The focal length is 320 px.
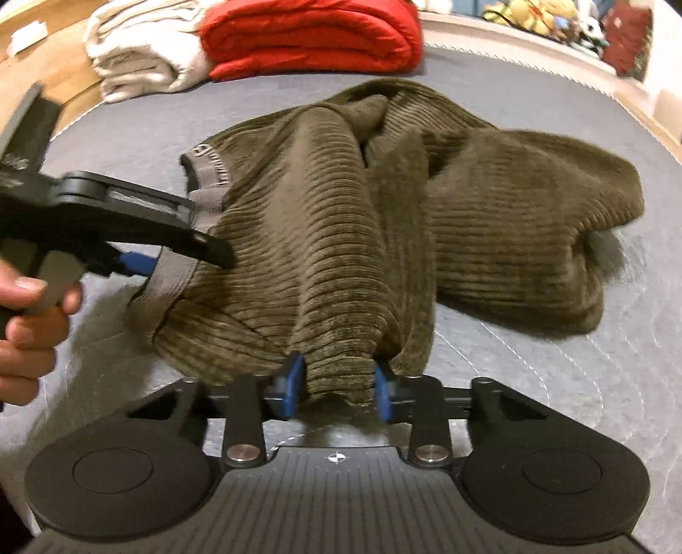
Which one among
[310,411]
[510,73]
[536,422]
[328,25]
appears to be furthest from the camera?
[510,73]

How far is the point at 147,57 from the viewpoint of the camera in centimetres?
66.4

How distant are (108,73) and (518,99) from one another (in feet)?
4.212

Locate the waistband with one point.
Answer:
(175,269)

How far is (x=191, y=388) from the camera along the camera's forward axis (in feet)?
0.279

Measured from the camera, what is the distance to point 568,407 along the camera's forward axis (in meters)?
0.193

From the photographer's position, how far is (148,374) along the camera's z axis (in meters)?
0.230

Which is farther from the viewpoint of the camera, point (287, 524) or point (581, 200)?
point (581, 200)

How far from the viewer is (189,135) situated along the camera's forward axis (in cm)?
53.1

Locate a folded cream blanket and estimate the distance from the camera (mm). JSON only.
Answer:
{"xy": [144, 56], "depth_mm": 659}

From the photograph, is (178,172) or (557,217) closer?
(557,217)

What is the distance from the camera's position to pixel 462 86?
64.1 centimetres

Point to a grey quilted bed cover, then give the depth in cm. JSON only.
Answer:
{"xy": [575, 383], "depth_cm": 20.5}

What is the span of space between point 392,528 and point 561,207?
0.255 metres

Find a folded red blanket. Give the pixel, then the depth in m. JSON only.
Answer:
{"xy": [316, 38], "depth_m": 0.648}

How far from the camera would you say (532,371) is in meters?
0.217

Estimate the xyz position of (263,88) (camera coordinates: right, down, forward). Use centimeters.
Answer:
(-19.4, -50.6, 67.6)

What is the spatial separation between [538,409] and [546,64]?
1.542 metres

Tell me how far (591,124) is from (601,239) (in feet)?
1.815

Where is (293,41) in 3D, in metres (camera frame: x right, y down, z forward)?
(-0.127, -0.665, 0.666)

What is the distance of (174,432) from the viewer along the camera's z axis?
0.203 feet
